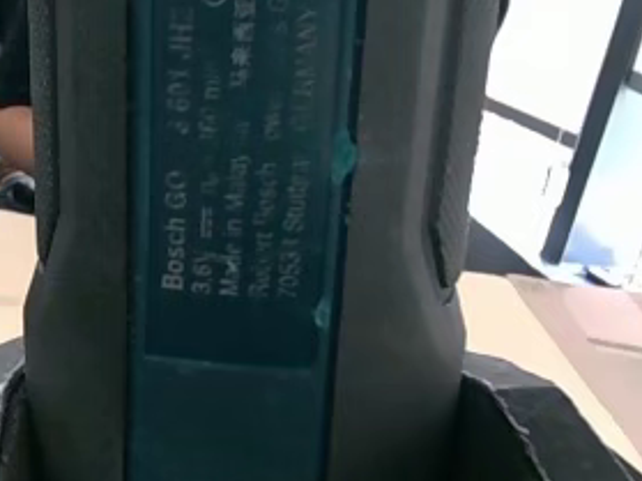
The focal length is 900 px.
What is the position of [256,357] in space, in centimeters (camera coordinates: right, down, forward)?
(-0.5, 0.8, 6.6)

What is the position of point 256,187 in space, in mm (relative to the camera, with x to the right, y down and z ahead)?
(-4, -4, 62)

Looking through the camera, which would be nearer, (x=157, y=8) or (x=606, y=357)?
(x=157, y=8)

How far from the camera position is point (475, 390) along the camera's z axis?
0.079m

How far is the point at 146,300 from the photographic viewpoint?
0.212ft

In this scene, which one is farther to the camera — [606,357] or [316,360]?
[606,357]

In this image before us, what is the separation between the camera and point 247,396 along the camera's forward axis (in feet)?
0.219

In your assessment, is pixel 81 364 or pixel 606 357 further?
pixel 606 357

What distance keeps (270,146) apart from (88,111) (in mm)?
13

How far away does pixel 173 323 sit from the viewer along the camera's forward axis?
6.5 cm

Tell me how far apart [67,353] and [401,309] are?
0.082 ft

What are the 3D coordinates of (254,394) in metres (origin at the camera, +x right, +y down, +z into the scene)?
(-0.005, 0.011, 0.067)

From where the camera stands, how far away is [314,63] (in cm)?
6.1

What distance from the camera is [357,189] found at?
64mm

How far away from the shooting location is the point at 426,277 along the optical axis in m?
0.069

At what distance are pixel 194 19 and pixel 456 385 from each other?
0.122ft

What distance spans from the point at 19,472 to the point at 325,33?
40 millimetres

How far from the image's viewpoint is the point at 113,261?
0.064 metres

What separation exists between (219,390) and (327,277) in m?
0.012

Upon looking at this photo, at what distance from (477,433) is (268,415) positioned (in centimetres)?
2.0

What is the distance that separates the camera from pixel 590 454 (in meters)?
0.071
